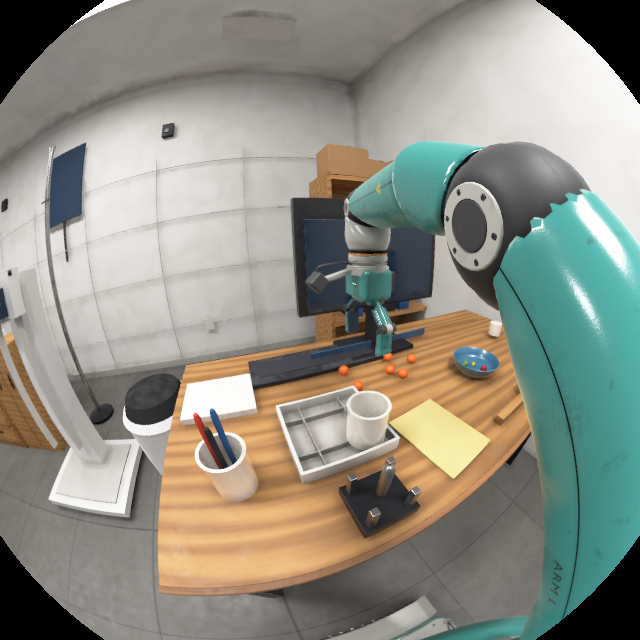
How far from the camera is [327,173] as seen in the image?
1192 mm

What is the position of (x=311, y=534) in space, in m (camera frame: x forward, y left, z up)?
(0.273, 0.014, -0.361)

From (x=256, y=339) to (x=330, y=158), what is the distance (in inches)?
76.83

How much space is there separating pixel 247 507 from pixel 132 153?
289.3 centimetres

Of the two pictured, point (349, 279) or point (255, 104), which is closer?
point (349, 279)

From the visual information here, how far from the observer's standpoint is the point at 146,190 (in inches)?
62.48

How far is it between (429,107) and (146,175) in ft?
8.599

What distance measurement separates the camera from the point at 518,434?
15.41 inches

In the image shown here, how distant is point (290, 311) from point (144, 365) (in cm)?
181.9

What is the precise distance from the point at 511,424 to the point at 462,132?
172.2cm

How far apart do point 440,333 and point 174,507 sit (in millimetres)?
1163

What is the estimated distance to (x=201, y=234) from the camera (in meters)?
1.965

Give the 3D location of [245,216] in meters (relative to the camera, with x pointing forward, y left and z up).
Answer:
(2.029, 0.725, 1.007)

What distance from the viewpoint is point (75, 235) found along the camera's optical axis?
1.360 metres

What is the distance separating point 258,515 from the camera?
0.305 m

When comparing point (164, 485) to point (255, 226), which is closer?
point (164, 485)

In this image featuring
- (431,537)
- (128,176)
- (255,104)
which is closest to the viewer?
(431,537)

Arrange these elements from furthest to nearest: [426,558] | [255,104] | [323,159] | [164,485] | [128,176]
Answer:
[255,104] → [128,176] → [323,159] → [426,558] → [164,485]

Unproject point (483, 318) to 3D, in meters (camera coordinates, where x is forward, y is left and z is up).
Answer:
(1.159, -0.983, 0.009)

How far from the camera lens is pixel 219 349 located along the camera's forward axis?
2395 millimetres

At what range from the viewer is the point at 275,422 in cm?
54.9

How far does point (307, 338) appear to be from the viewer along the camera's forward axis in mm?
2678

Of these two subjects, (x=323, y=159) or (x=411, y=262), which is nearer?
(x=411, y=262)
